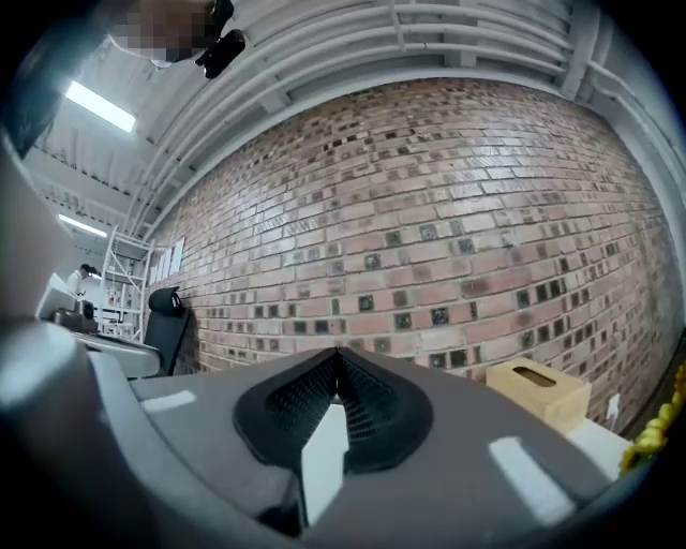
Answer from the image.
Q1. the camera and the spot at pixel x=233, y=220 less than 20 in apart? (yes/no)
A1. no

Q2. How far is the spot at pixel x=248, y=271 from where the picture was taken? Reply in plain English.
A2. The range from the camera to the spot at pixel x=248, y=271 is 23.8 in.

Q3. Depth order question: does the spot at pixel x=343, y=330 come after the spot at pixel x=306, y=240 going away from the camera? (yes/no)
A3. no

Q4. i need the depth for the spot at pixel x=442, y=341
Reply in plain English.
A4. From the lens, the spot at pixel x=442, y=341 is about 13.6 in away.

